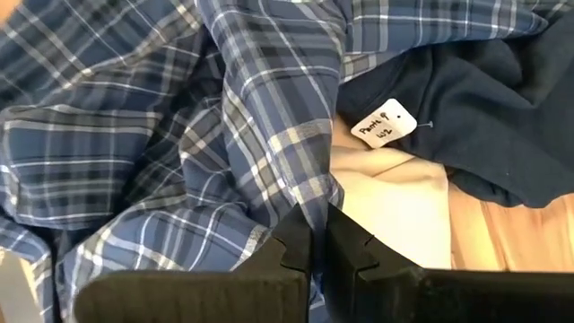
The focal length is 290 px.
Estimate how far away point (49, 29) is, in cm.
22.1
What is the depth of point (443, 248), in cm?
26.4
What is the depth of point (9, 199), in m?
0.21
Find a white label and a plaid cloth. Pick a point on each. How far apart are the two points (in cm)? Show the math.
White label: at (389, 124), depth: about 24.8 cm
Plaid cloth: at (168, 95), depth: about 23.4 cm
Gap across the image: about 18.5 cm
Depth gap = 24.8 - 23.4 = 1.4 cm
Distance = sqrt(gap across the image^2 + depth gap^2) = sqrt(18.5^2 + 1.4^2) = 18.6 cm
